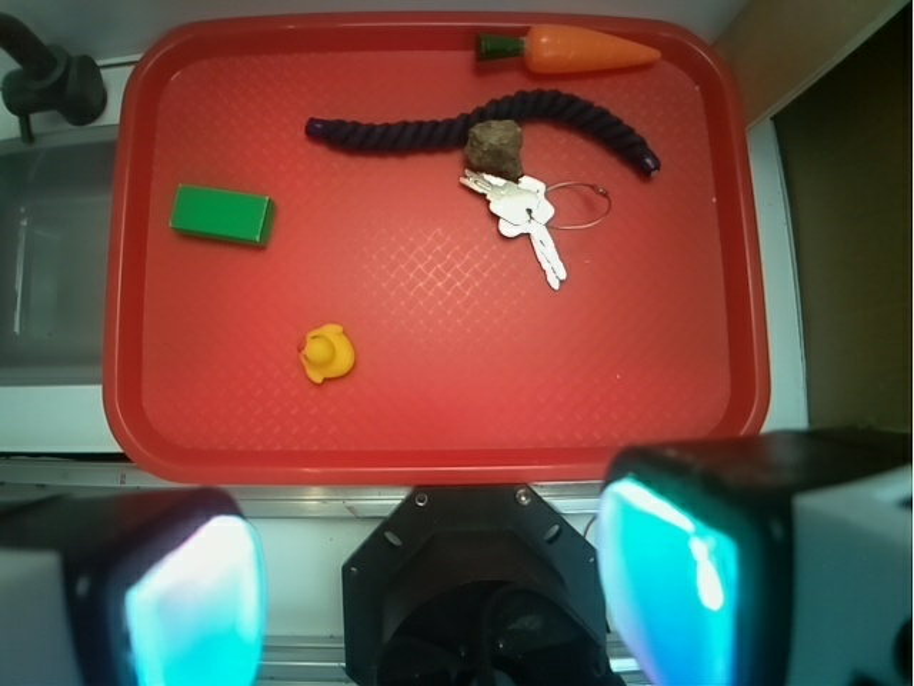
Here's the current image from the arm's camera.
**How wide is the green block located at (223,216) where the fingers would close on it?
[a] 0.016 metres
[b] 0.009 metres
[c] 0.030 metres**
c

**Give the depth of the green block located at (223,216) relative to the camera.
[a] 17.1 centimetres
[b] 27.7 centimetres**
b

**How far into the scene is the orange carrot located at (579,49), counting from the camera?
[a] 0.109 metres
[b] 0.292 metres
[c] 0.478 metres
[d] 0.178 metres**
b

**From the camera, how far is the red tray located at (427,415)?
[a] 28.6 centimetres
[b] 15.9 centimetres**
a

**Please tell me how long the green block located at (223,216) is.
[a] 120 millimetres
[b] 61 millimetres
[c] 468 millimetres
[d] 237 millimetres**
b

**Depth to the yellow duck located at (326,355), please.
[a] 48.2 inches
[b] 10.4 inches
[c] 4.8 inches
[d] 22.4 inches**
b

